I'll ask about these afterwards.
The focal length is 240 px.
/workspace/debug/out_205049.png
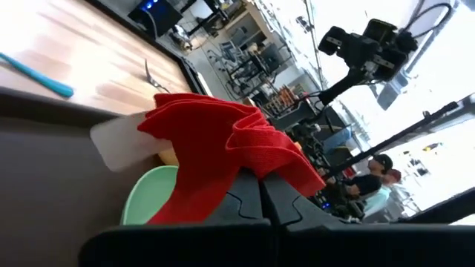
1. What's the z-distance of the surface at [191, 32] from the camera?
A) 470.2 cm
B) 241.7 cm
A) 470.2 cm
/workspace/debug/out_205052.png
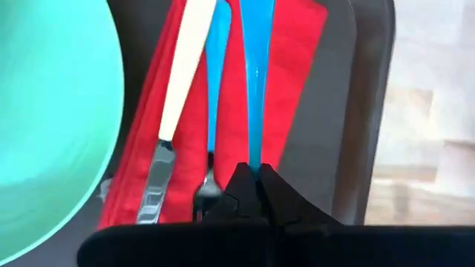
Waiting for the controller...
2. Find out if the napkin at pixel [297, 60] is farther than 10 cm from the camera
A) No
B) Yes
B) Yes
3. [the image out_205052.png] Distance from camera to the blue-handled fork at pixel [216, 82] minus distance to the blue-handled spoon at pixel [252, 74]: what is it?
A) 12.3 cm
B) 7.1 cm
B) 7.1 cm
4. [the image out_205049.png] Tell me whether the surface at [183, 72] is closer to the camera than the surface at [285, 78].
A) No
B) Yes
B) Yes
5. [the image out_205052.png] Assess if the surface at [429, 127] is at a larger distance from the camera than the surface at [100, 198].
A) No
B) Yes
B) Yes
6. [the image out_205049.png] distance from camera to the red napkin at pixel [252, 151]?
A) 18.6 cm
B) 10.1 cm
B) 10.1 cm
